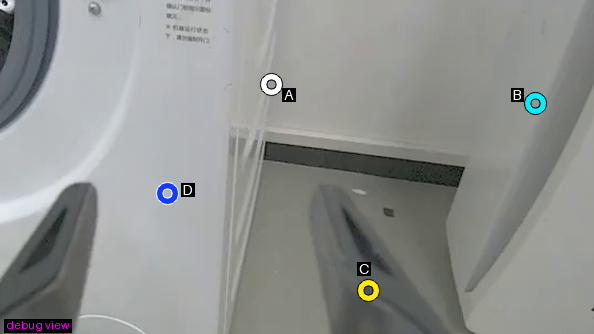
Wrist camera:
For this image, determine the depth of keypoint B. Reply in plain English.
Somewhere near 61 cm.
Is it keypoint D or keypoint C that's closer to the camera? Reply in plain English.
I'd say keypoint C.
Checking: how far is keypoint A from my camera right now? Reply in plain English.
Around 95 cm.
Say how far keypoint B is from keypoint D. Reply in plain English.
approx 40 cm
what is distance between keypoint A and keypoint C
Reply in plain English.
I'd say 88 cm.
